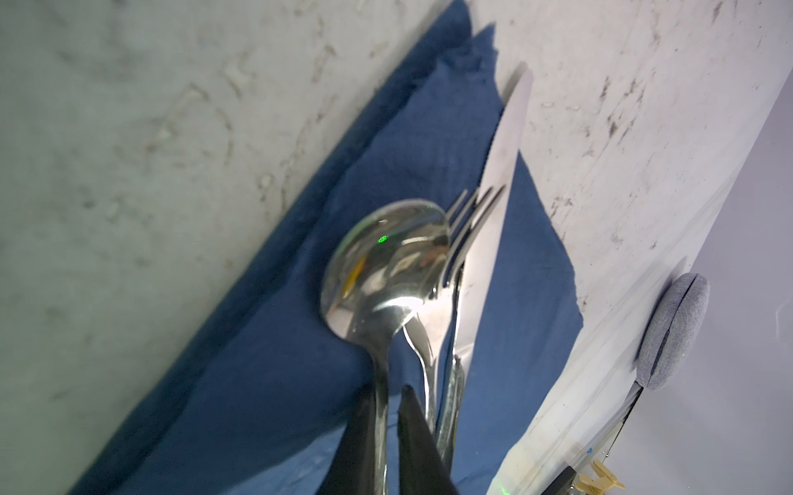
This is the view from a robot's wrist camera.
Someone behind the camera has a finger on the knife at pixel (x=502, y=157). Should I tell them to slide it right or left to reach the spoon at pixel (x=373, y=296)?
left
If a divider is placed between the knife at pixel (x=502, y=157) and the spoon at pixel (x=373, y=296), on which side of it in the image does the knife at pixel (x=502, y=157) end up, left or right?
right
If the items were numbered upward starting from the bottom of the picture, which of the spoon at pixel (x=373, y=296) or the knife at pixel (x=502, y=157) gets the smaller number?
the spoon
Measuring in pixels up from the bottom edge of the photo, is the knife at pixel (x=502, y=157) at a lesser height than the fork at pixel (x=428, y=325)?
no
